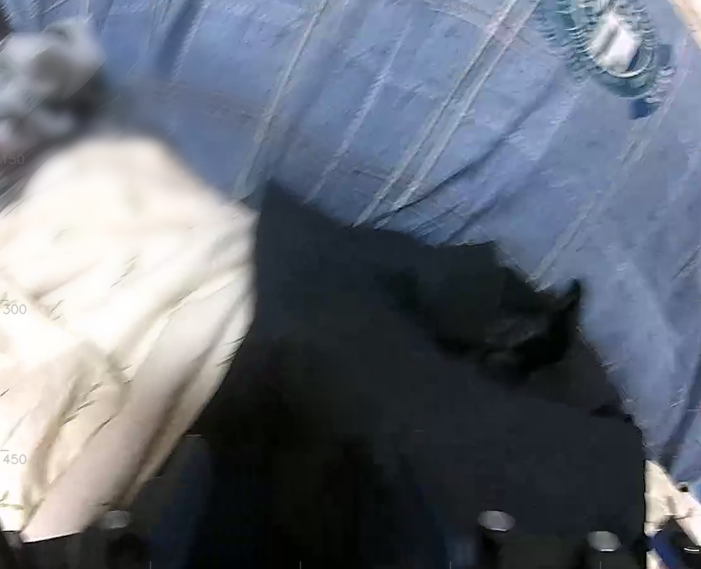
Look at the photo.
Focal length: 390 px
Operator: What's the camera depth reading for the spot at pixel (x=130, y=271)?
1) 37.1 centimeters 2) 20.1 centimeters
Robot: 2)
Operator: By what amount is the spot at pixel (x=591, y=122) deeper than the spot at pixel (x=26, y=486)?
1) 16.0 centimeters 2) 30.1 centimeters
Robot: 1)
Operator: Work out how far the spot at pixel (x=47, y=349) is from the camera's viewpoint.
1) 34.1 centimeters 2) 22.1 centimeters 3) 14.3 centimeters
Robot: 3)
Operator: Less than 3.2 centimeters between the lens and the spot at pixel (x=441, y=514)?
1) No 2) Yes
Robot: 1)
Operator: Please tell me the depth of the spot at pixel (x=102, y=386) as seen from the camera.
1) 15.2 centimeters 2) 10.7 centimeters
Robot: 1)
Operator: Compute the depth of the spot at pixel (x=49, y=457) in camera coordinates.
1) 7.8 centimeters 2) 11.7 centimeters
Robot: 2)
